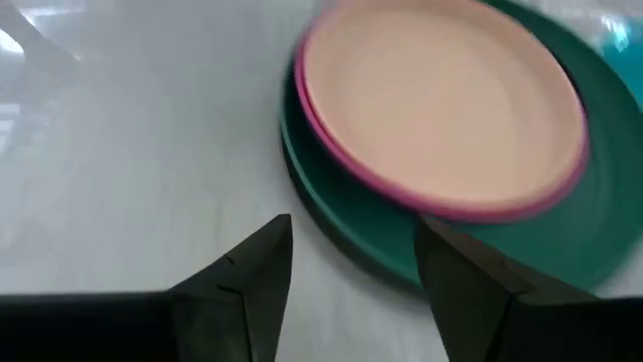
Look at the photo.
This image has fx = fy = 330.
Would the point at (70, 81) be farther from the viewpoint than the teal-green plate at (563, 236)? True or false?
true
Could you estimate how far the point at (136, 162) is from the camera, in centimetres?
It's roughly 23.4 cm from the lens.
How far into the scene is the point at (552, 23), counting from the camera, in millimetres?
Looks like 260 mm.
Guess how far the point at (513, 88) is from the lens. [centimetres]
The depth is 23.0 cm.
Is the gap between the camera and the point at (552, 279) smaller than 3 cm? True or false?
false
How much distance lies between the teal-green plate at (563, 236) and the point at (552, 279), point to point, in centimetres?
About 16.4 cm, straight-line.
